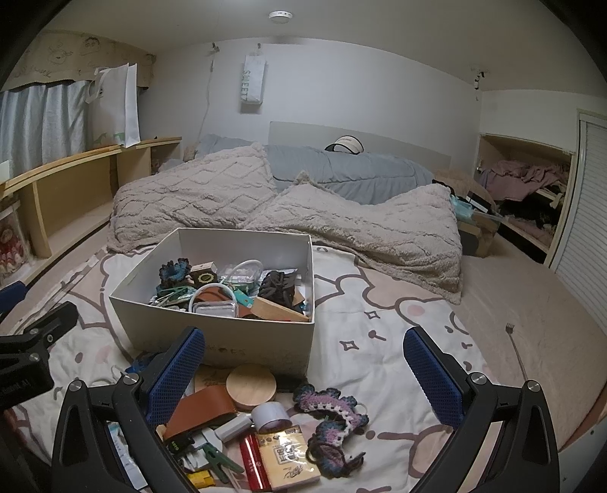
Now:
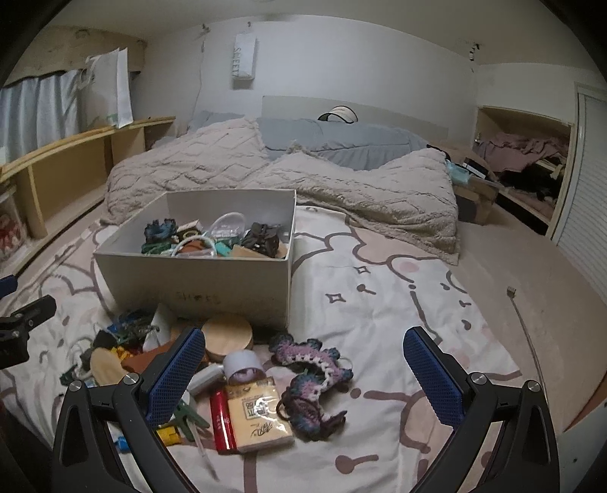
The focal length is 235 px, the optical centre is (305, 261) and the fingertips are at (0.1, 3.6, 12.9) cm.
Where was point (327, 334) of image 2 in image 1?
[344, 382]
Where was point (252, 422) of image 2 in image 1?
[284, 466]
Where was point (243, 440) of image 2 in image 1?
[277, 482]
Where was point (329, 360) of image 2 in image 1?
[348, 408]
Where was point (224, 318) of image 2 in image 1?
[249, 369]
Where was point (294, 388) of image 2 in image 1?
[320, 435]
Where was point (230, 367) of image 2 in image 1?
[259, 417]
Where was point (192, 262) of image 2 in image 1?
[218, 320]
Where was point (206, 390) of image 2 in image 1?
[236, 437]
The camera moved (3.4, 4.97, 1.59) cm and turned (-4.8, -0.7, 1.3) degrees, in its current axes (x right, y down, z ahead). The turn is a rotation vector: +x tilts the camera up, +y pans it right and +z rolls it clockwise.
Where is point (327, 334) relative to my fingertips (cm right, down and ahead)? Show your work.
Same point in image 1: (344, 382)
Lens distortion: too large to triangulate
Estimated depth ≈ 30.5 cm
Right of the camera ≈ 3.0 cm
Down from the camera ≈ 9.9 cm
Offset = (right, down, depth) - fingertips = (3.0, 9.9, 30.5) - (0.1, 3.6, 12.9) = (2.9, 6.3, 17.6) cm
Would closing now pinch that exact spot? no
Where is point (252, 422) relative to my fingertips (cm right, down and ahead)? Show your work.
Same point in image 1: (284, 466)
Lens distortion: too large to triangulate
Estimated depth ≈ 17.4 cm
Right of the camera ≈ -4.9 cm
Down from the camera ≈ 14.8 cm
Offset = (right, down, depth) - fingertips = (-4.9, 14.8, 17.4) - (0.1, 3.6, 12.9) = (-5.0, 11.2, 4.5) cm
Would closing now pinch that exact spot? no
